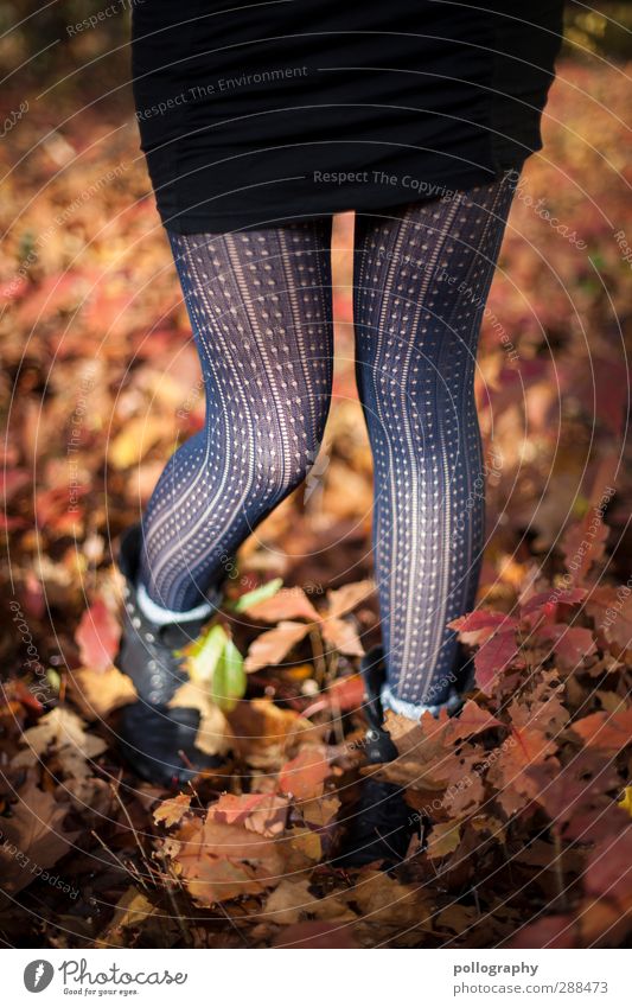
<question>Which one is more in the foreground, the maple leaf near (225,860) or the autumn leaf near (61,739)?</question>
<answer>The maple leaf</answer>
<question>Pixel (242,78) and the black boot near (154,688): which is further from the camera?</question>
<answer>The black boot near (154,688)</answer>
<question>Tell me the distance between the autumn leaf near (61,739) and pixel (30,689).</question>
<answer>0.08 m</answer>
<question>Quick one: depth of pixel (122,700)?</question>
<answer>1.30 m</answer>
<question>Range to pixel (421,403)?</question>
<answer>1.08 m</answer>
